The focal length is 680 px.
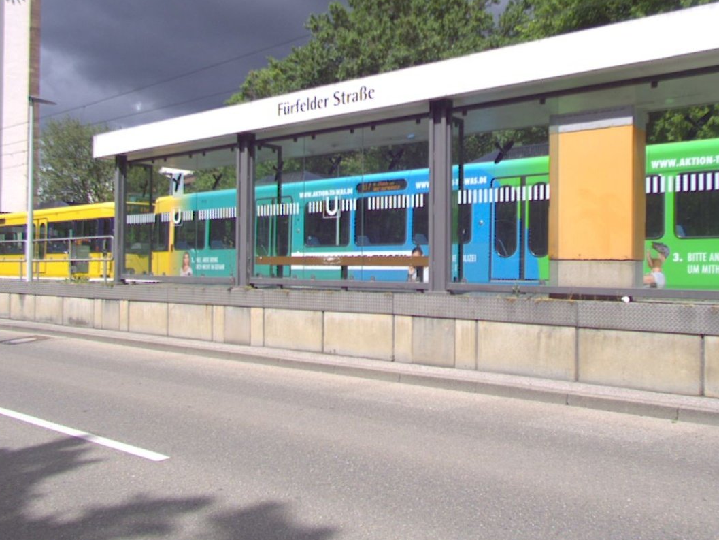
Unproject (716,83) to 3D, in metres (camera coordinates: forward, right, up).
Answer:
(7.35, 3.94, 2.00)

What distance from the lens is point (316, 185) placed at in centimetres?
1698

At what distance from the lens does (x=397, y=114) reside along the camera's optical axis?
913cm

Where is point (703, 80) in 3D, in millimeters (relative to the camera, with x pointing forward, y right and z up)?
(7229, 3724, 2000)

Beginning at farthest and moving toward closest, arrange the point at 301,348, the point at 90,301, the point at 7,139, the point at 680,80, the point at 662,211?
the point at 7,139
the point at 90,301
the point at 301,348
the point at 680,80
the point at 662,211

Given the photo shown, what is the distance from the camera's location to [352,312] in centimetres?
895

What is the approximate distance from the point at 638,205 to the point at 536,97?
5.39ft

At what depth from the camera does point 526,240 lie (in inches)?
523

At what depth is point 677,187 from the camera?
6.53 metres

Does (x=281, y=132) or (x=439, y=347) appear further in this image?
(x=281, y=132)

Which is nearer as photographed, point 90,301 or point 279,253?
point 279,253

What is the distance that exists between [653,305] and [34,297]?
1276 centimetres

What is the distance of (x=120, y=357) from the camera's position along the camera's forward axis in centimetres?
1022

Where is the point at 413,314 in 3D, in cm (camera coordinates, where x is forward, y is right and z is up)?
(831, 67, -52)

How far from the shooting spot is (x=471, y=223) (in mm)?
14148

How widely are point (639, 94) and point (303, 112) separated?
4350mm

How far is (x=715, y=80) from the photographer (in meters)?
7.26

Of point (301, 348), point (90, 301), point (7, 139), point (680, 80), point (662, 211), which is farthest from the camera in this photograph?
point (7, 139)

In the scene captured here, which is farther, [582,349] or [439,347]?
[439,347]

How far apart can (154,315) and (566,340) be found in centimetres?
743

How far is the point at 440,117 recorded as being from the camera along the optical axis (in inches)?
322

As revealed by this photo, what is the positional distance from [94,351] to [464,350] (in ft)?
20.0

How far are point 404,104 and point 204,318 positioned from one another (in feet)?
15.5
